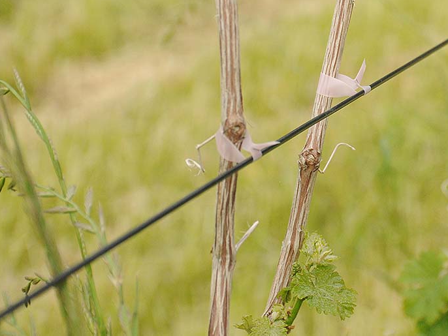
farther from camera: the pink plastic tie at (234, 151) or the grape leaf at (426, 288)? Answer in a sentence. Of the pink plastic tie at (234, 151) and the grape leaf at (426, 288), the more distant from the viewpoint is the grape leaf.
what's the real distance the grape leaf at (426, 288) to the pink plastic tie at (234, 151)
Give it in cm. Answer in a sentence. The pink plastic tie at (234, 151) lies at a distance from the grape leaf at (426, 288) of about 25.8 cm.
